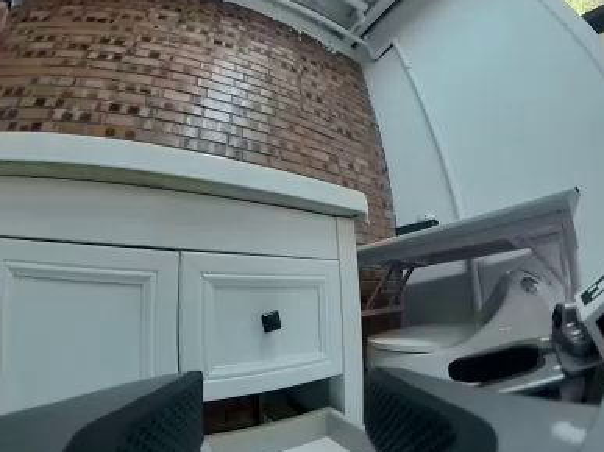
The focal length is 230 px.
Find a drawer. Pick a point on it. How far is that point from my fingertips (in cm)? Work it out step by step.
Where the fingertips would meet: at (293, 356), depth ≈ 11.0 cm
Drawer: at (228, 292), depth ≈ 34.8 cm
Ahead = object depth - fingertip depth = 34.8 - 11.0 = 23.8 cm
Right of the fingertips ≈ -8.2 cm
Down from the fingertips ≈ 1.3 cm
Total distance = sqrt(ahead^2 + right^2 + down^2) = sqrt(23.8^2 + (-8.2)^2 + 1.3^2) = 25.2 cm
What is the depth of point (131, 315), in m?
0.283
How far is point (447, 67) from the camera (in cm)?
90.6
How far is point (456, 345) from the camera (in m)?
0.501
